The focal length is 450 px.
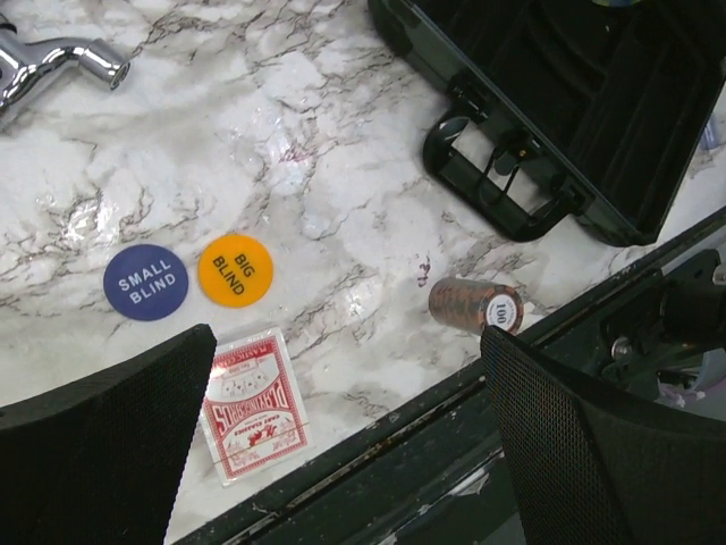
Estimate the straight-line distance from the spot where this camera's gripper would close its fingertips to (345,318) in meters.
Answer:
0.184

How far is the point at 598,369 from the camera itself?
44.8 cm

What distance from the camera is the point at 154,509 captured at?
10.9cm

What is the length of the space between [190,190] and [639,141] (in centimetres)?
41.9

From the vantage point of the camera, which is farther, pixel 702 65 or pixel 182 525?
pixel 702 65

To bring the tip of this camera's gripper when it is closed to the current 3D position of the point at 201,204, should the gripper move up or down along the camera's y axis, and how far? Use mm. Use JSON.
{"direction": "up", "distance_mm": 66}

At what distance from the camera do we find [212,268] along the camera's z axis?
11.41 inches

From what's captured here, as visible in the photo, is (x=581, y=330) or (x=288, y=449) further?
(x=581, y=330)

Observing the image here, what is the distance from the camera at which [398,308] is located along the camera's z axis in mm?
351

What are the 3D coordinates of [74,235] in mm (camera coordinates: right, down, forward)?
(-173, -25, 260)

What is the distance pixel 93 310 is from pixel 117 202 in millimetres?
67

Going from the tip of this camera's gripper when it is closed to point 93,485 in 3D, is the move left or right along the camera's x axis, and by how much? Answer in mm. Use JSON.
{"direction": "left", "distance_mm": 46}

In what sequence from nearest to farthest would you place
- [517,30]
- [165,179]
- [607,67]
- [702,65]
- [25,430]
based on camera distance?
[25,430] → [165,179] → [517,30] → [607,67] → [702,65]

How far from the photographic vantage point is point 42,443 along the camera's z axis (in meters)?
0.071

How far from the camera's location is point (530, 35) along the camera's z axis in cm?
37.5

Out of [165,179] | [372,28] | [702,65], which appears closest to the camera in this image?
[165,179]

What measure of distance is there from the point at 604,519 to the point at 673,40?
20.05 inches

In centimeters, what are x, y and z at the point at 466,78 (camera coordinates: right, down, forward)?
(7.1, -14.2, 31.5)

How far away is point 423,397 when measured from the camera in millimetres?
365

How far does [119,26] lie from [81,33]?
2.2cm

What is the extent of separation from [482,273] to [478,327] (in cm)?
9.0

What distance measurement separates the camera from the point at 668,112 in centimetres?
43.9

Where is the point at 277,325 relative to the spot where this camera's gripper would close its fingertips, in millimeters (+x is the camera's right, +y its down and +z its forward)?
(-56, 14, 163)

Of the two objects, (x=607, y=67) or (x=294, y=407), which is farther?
(x=607, y=67)

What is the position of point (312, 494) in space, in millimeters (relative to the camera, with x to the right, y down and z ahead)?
(-41, 162, 331)

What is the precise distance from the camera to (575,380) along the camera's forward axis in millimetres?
95

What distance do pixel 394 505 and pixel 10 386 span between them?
277mm
